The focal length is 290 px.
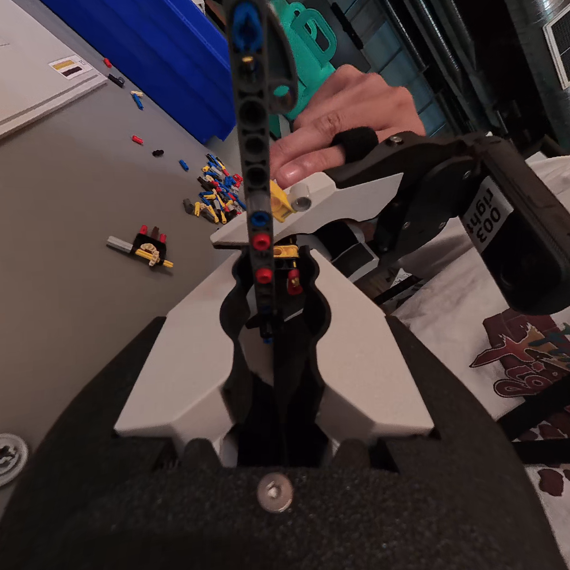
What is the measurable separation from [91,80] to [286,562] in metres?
0.42

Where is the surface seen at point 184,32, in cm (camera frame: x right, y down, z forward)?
(-12.0, -30.2, 35.2)

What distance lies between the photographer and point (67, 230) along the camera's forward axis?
0.635ft

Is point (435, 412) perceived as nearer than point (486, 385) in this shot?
Yes

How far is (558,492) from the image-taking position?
19.0 centimetres

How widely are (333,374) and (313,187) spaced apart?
3.66 inches

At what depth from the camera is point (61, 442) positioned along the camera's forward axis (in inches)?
2.34

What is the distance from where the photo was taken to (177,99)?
0.40 m

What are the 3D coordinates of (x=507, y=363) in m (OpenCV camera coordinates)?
(0.179, 0.063, 0.241)

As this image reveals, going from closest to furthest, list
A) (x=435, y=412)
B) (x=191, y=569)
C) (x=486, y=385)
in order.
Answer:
(x=191, y=569) < (x=435, y=412) < (x=486, y=385)

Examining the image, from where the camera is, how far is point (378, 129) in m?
0.18

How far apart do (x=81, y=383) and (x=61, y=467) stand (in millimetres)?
113

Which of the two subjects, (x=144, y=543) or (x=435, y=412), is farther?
(x=435, y=412)

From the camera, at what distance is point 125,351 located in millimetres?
82

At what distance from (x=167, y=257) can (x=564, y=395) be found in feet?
1.03

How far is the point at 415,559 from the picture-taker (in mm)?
42

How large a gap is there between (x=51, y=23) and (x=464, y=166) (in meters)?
0.46

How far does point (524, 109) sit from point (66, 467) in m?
5.82

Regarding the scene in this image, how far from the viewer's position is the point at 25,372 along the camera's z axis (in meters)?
0.14

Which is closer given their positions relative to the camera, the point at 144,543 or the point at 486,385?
the point at 144,543

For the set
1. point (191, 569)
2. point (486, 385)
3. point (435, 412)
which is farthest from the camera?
point (486, 385)

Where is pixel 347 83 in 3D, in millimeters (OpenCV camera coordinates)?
(40, -128, 189)

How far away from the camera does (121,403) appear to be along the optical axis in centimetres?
6.7
